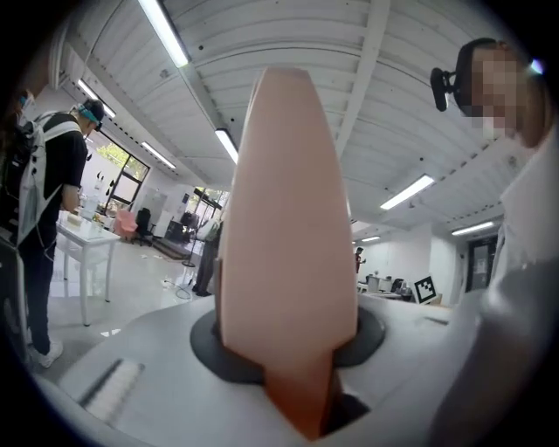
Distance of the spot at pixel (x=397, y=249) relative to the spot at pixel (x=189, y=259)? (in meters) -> 6.7
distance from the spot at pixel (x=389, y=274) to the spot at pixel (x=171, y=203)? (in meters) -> 8.2
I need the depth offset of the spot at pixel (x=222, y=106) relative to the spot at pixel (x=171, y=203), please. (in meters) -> -2.6
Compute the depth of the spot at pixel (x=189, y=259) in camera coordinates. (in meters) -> 3.4
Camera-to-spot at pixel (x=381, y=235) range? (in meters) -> 4.5
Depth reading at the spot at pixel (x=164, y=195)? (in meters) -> 3.8
